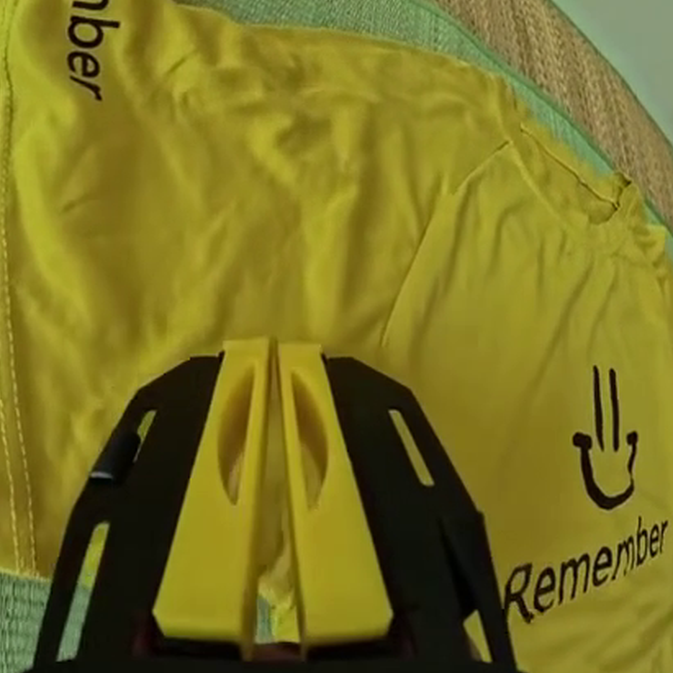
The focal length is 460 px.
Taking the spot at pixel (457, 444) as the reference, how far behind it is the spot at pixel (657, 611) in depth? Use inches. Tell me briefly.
My estimate is 4.6 in.
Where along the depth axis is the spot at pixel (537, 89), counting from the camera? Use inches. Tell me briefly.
Approximately 15.5 in.
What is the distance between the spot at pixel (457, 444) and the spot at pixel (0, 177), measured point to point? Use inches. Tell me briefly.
I get 9.7 in.
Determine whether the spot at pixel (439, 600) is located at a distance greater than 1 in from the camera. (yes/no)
Yes.
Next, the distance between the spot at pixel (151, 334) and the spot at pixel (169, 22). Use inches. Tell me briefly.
I get 5.9 in.
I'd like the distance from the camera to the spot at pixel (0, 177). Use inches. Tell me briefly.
Roughly 5.6 in.
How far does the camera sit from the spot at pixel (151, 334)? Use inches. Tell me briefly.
About 6.5 in.
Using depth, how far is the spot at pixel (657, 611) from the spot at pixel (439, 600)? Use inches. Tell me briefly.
Somewhere around 19.2 in.
